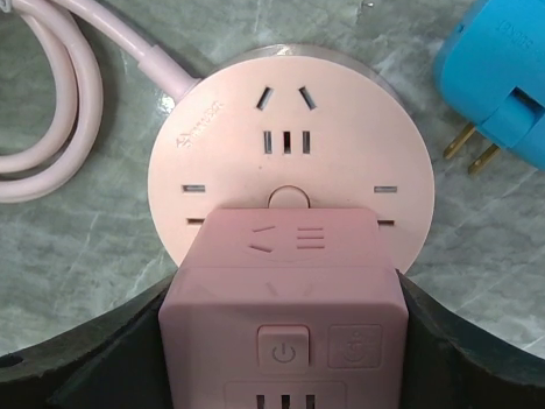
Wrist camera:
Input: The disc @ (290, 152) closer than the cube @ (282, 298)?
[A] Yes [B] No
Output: B
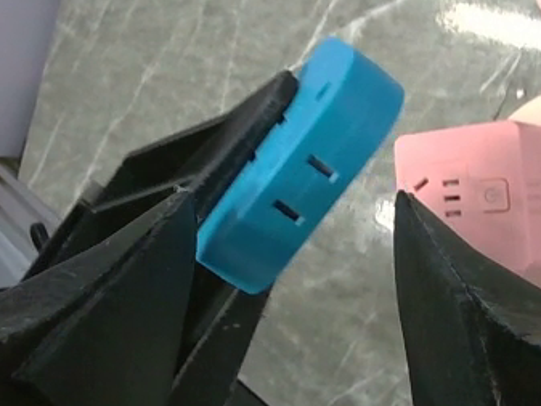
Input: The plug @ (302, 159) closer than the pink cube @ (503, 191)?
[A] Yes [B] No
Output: A
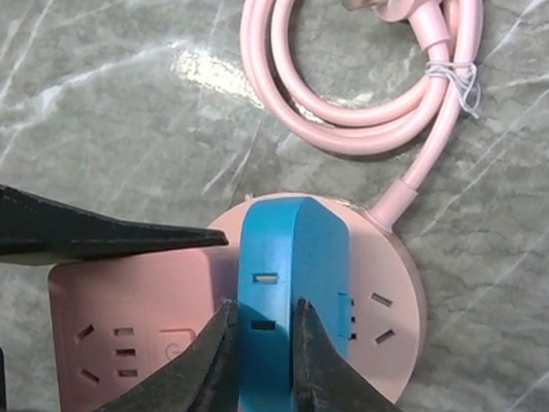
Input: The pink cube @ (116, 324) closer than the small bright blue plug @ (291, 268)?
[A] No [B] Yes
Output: A
